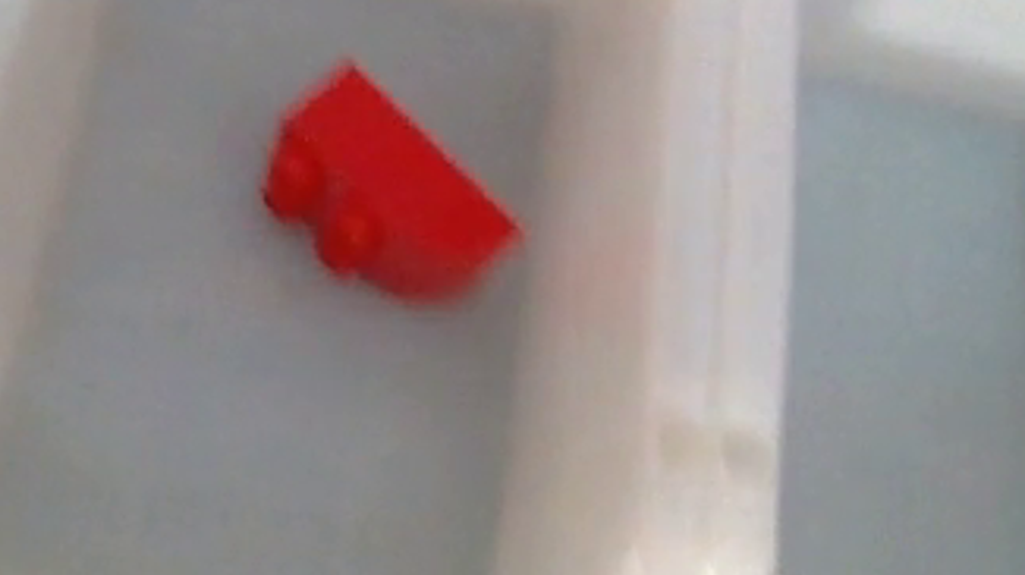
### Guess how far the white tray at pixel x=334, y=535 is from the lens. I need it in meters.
I'd say 0.241 m.

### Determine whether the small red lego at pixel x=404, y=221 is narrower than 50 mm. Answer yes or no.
Yes.

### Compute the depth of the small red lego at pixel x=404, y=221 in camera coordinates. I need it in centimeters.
Approximately 22.9 cm.

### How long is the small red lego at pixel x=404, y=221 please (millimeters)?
Around 49 mm long.

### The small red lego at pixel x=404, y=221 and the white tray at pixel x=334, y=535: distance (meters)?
0.064 m

